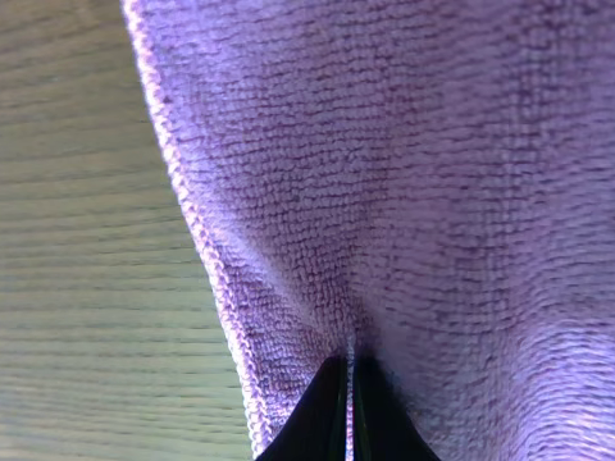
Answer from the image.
farther from lens, the point at 167,260 or the point at 565,41: the point at 167,260
estimated depth of the point at 515,305: 0.075 m
farthest of the point at 159,439 and the point at 1,142: the point at 159,439
the point at 242,256 observed depth: 0.088 m
straight-line distance the point at 1,142 to the point at 159,439: 0.086 m
